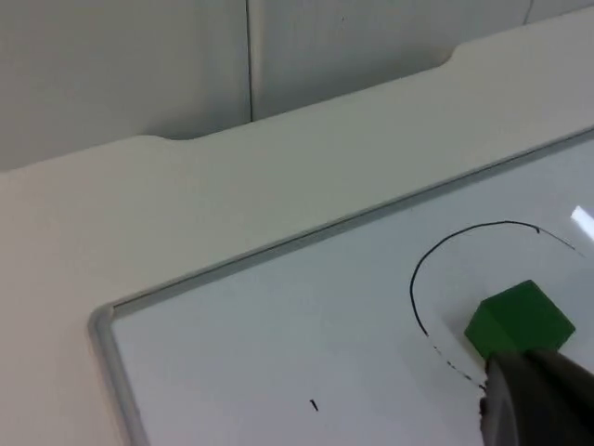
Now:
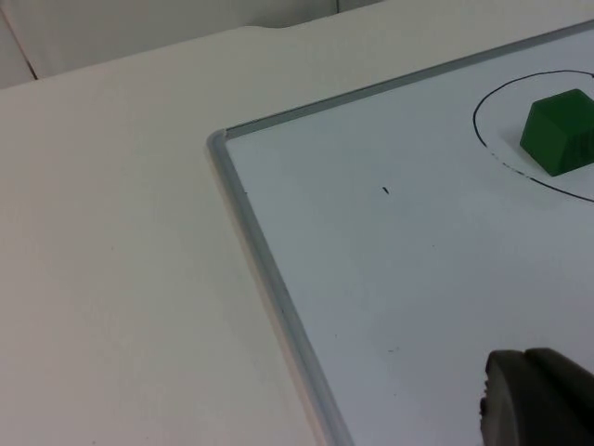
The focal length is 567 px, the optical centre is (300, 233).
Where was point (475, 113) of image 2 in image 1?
[412, 284]
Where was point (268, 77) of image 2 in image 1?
[169, 219]
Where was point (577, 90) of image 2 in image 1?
[531, 282]
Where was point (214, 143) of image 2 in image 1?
[98, 328]
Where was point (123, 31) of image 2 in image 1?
out of view
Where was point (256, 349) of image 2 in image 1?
out of view
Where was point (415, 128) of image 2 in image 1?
[344, 304]
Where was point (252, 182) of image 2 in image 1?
[145, 391]
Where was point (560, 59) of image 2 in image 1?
[500, 206]
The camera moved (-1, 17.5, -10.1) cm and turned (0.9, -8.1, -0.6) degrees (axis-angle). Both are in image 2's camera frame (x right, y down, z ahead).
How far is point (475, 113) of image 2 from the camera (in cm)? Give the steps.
Same point in image 1: (412, 284)
Lens distortion: small
Without the rotation = (412, 284) rotated by (-0.9, 8.1, 0.6) degrees = (498, 297)
Disparity in y = 297 - 113 = 184 px
Pixels from centre = 297 - 233 = 64 px
Depth = (focal length · move down - pixels from centre · move ahead) / disparity = (567 · 17.5 - 64 · (-10.1)) / 184 = (9922.5 - (-646.4)) / 184 = 10568.9 / 184 = 57.4 cm
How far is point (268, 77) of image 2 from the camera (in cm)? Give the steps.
Same point in image 1: (169, 219)
Lens distortion: small
Without the rotation = (169, 219) rotated by (-0.9, 8.1, 0.6) degrees = (251, 227)
Disparity in y = 227 - 77 = 150 px
Pixels from centre = 227 - 233 = -6 px
Depth = (focal length · move down - pixels from centre · move ahead) / disparity = (567 · 17.5 - (-6) · (-10.1)) / 150 = (9922.5 - 60.6) / 150 = 9861.9 / 150 = 65.7 cm
